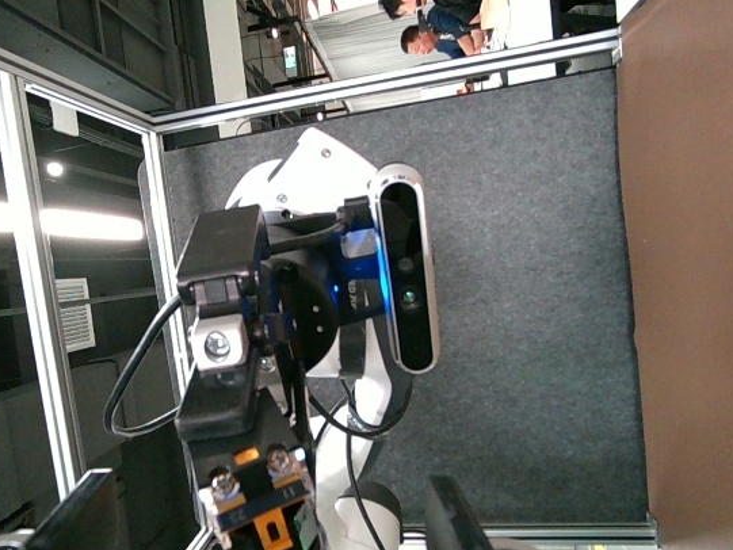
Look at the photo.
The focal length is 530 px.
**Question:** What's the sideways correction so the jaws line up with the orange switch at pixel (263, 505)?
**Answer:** 0.003 meters left

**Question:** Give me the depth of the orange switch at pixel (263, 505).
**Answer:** 0.148 meters

